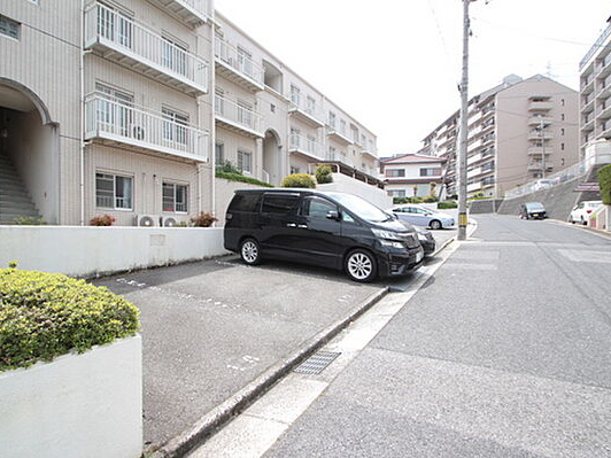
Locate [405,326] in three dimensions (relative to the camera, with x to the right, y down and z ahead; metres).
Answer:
(1.34, 1.30, 4.76)

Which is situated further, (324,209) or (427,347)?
(324,209)

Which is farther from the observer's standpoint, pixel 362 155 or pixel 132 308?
pixel 362 155

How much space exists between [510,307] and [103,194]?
11634 mm

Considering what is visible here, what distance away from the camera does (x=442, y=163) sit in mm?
56498

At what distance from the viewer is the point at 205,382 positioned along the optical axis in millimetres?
3200

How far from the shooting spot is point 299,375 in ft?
11.4

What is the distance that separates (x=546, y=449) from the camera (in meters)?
2.27

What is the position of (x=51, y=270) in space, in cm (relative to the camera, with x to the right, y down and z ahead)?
(-425, 69, 625)

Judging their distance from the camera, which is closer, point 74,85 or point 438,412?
point 438,412

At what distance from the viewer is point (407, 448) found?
2343mm

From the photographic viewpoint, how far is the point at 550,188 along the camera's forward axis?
34.5 m

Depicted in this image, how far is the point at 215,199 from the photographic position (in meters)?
15.5

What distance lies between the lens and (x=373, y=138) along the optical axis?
4002cm

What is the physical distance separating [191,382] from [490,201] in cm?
5498

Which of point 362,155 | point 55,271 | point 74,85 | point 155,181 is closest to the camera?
point 55,271

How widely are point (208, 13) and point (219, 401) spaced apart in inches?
652

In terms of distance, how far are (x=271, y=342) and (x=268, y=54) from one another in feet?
66.4

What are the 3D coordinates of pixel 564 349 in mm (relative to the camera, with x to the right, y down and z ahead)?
(2825, 1314, 3827)

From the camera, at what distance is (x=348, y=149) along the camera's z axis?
3333cm

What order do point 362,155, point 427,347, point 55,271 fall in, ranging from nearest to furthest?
point 427,347
point 55,271
point 362,155

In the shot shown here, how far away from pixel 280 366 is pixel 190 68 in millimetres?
13665

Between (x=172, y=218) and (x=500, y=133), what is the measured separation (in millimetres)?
57538
